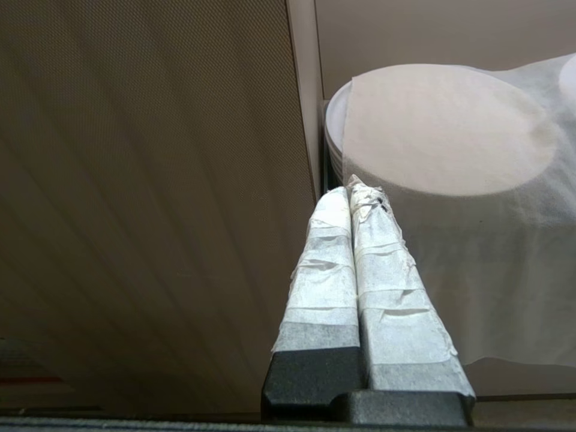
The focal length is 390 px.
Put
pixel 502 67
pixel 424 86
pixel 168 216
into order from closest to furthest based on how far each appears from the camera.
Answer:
pixel 168 216, pixel 424 86, pixel 502 67

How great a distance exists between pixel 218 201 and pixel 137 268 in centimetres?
13.0

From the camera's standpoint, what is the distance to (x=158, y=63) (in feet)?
0.76

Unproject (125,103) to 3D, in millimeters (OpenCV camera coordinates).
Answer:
(-104, -72, 255)

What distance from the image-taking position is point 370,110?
0.42 m

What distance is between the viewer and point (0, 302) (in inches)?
17.21

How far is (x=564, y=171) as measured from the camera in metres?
0.34

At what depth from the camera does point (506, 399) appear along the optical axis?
0.62 m

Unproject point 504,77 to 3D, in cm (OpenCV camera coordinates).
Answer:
(27.5, -17.6, 46.4)

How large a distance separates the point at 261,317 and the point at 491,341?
0.910 feet

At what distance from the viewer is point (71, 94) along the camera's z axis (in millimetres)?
253

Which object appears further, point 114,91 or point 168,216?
point 168,216

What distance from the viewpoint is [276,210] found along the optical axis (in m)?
0.31

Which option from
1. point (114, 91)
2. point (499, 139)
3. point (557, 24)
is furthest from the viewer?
point (557, 24)

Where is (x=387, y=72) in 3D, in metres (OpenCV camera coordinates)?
(0.128, -0.184, 0.481)

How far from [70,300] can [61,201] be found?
155 millimetres

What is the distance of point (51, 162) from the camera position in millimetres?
295

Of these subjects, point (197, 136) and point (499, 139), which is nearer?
point (197, 136)

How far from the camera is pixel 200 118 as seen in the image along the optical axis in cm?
25.8

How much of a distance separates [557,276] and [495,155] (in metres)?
0.14

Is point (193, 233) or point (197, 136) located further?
point (193, 233)

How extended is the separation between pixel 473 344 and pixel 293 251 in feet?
0.90

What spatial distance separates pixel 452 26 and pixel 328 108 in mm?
290
